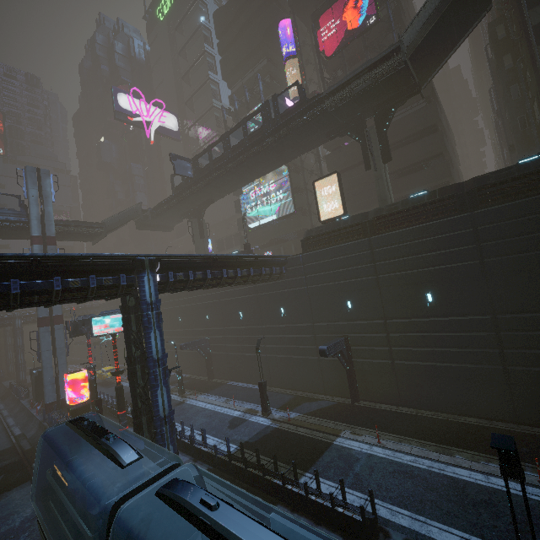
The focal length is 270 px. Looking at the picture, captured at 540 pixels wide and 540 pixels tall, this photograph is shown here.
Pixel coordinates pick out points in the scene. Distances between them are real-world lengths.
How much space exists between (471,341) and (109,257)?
67.7ft

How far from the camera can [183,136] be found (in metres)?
60.8

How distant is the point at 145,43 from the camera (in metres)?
76.5

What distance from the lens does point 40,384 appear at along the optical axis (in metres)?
33.0

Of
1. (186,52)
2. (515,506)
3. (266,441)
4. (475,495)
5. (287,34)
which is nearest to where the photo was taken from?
(515,506)

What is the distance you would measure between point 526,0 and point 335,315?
2835 centimetres

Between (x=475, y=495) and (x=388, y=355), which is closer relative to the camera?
(x=475, y=495)

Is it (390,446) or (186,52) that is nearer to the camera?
(390,446)

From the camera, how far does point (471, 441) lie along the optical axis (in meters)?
13.9

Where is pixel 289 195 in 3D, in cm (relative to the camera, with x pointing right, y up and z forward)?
(269, 1013, 3662)

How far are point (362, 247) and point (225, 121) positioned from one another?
1368 inches

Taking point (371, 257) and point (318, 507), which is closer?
point (318, 507)

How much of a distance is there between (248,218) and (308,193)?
1051cm

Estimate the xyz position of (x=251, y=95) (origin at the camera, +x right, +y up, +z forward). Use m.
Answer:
(-2.74, 26.34, 40.81)

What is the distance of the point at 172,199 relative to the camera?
37.7 meters

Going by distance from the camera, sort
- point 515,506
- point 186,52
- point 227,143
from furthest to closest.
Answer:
point 186,52 > point 227,143 > point 515,506

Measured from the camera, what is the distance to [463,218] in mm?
15836

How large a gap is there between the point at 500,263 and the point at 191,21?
74981 mm

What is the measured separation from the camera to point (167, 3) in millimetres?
62688

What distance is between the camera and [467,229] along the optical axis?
52.2 ft

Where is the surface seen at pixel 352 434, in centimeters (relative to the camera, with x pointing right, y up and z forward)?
(493, -983, 1617)

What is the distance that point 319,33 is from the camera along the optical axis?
103 ft

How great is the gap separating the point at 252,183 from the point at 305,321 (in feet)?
83.7
